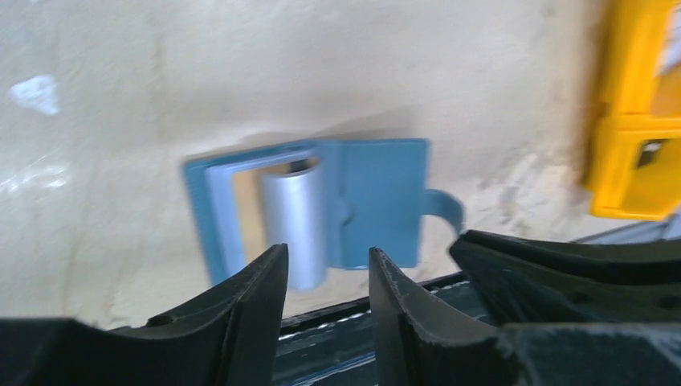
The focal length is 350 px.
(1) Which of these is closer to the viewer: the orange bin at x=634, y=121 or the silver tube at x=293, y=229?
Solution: the silver tube
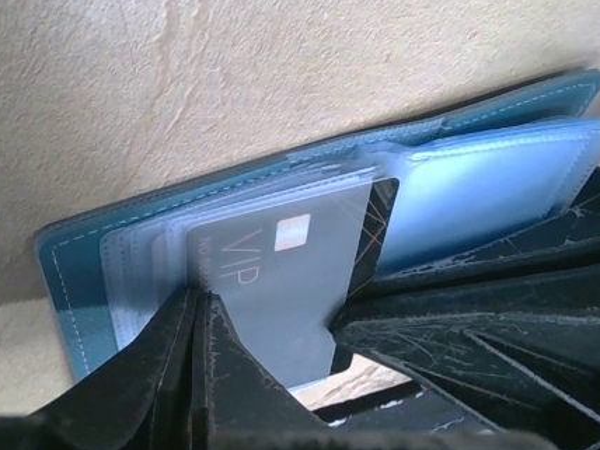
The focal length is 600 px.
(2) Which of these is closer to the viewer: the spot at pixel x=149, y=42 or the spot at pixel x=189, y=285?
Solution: the spot at pixel x=149, y=42
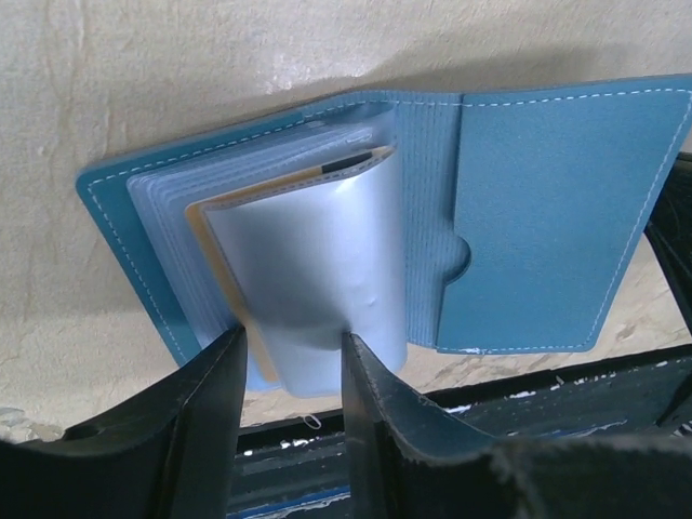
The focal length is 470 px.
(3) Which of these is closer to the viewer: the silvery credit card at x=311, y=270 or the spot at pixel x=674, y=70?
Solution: the silvery credit card at x=311, y=270
